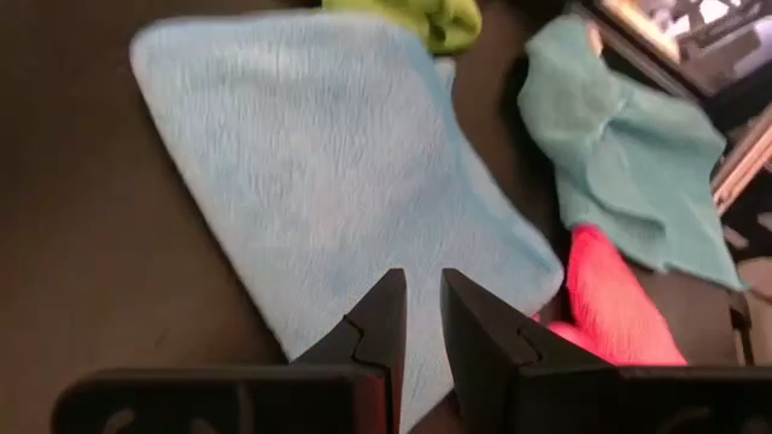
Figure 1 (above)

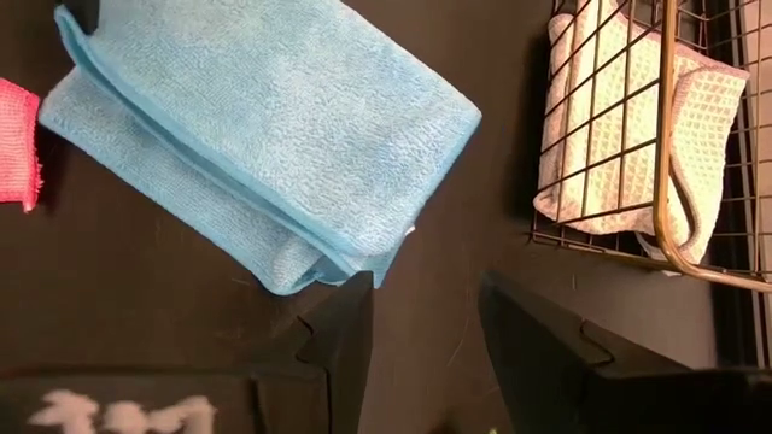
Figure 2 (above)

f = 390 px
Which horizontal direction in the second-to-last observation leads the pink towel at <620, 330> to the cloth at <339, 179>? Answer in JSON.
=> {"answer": "left"}
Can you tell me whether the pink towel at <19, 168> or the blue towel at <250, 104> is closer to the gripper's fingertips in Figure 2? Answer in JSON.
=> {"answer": "blue towel"}
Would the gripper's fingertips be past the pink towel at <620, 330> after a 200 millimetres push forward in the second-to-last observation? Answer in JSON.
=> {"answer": true}
